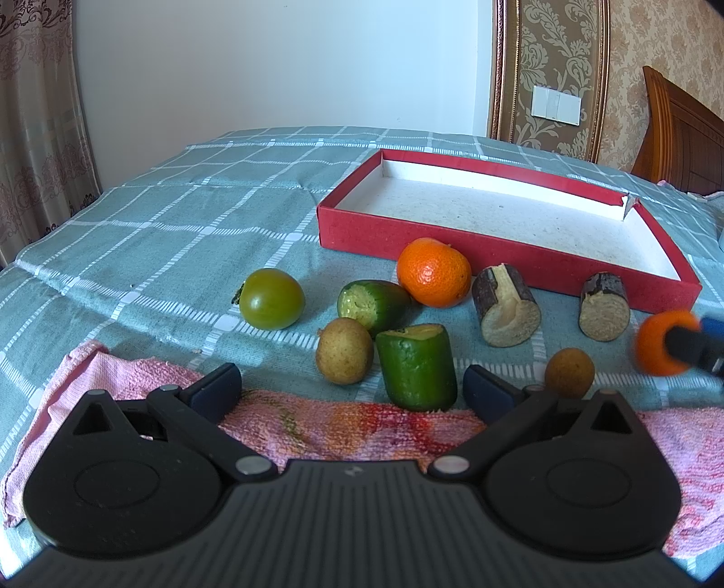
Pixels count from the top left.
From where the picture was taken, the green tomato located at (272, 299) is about 16.9 centimeters away.
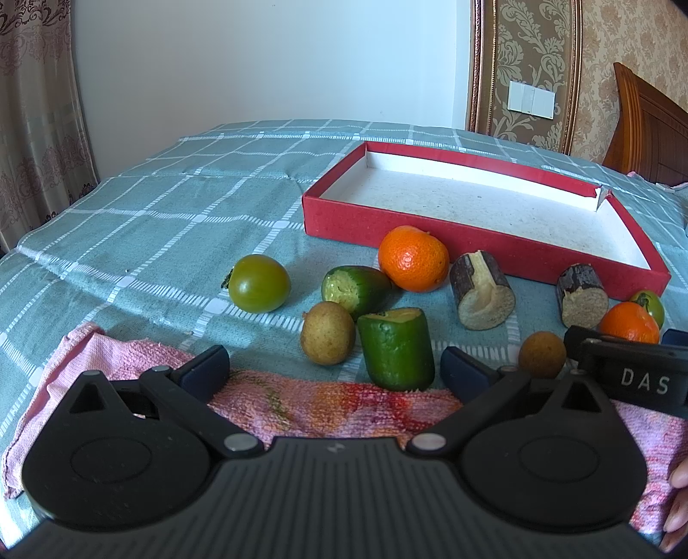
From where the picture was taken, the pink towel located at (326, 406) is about 11.9 centimeters away.
